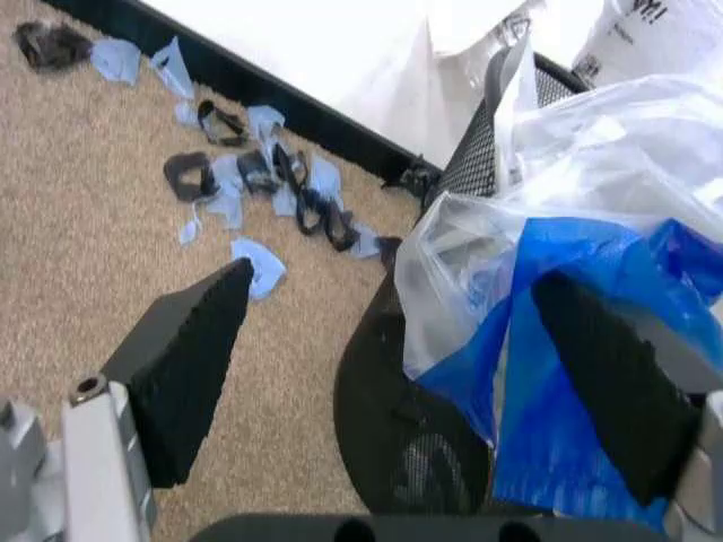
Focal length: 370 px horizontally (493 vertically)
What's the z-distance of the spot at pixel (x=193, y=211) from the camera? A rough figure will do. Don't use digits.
Forty-one centimetres.
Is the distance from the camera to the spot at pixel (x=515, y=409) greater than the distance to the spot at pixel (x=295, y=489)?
No.
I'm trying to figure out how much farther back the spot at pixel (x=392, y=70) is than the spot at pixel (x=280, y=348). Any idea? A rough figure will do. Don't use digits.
Eleven centimetres.
